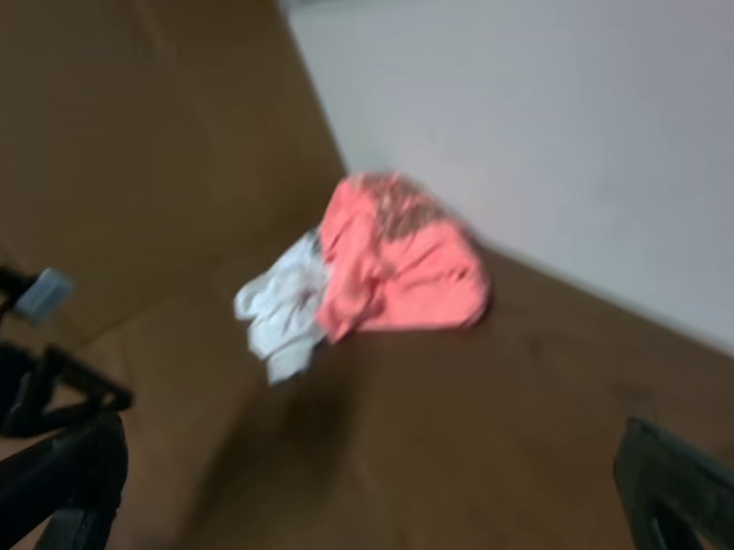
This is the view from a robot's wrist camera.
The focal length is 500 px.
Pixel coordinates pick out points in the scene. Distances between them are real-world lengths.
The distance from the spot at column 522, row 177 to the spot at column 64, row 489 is 0.581 m.
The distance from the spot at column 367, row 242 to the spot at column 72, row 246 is 0.520 m.
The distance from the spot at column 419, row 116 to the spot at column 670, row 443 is 0.670 m.
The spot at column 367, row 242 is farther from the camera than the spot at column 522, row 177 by 0.166 m.
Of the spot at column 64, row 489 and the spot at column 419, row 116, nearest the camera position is the spot at column 64, row 489.
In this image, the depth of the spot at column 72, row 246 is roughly 0.857 m.
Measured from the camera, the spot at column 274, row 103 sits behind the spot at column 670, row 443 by 0.846 m.
